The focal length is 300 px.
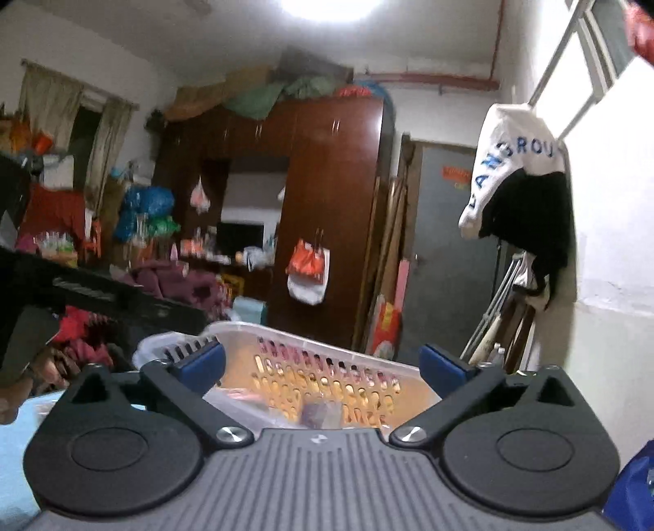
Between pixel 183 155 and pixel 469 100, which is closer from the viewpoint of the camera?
pixel 469 100

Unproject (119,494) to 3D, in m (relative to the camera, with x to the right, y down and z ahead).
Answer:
(-0.035, 0.038, 0.032)

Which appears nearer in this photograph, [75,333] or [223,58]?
[75,333]

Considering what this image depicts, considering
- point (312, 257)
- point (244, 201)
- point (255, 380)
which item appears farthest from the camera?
point (244, 201)

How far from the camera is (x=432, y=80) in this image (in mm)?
2526

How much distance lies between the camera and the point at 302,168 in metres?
2.530

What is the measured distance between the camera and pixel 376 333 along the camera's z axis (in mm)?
2465

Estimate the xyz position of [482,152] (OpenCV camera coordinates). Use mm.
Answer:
(612, -467, 1002)

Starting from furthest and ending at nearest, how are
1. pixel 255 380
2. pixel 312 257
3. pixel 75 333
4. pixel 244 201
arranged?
pixel 244 201
pixel 312 257
pixel 75 333
pixel 255 380

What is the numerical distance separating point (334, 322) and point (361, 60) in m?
2.751

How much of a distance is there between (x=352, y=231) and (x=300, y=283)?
59.3 cm

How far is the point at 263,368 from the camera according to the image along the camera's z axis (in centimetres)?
38.9

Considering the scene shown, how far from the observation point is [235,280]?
279.5 centimetres

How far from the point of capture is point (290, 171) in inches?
101.10

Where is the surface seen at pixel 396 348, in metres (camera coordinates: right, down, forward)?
(0.632, 0.655, 2.548)

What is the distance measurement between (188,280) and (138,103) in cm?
359.4

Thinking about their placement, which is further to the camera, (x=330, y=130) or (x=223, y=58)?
(x=223, y=58)

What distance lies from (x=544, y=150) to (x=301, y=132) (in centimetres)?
206.1

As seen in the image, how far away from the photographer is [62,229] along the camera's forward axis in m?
2.170

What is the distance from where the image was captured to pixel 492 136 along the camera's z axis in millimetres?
966

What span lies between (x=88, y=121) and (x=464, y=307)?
178.23 inches

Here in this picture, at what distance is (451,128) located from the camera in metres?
2.582

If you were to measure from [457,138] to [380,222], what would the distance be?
1.201 metres
